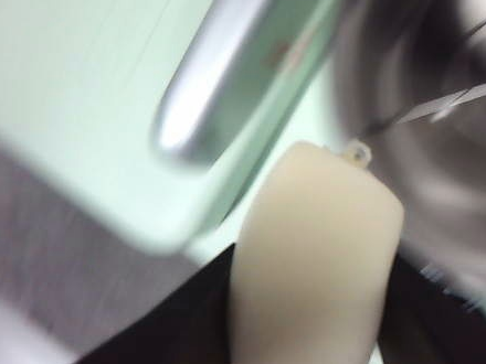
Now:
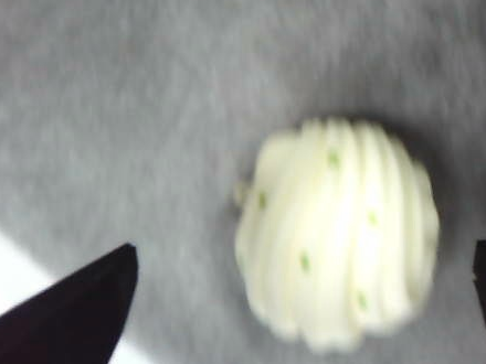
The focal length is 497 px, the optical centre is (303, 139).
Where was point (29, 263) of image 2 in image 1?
out of view
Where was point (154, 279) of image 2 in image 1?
out of view
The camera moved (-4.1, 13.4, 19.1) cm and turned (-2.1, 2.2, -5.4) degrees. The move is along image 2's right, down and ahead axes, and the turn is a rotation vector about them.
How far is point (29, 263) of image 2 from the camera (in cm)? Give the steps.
Same point in image 1: out of view, so can't triangulate
Depth: about 16.2 cm
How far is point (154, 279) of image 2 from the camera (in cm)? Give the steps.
Same point in image 1: out of view, so can't triangulate
Depth: about 15.5 cm
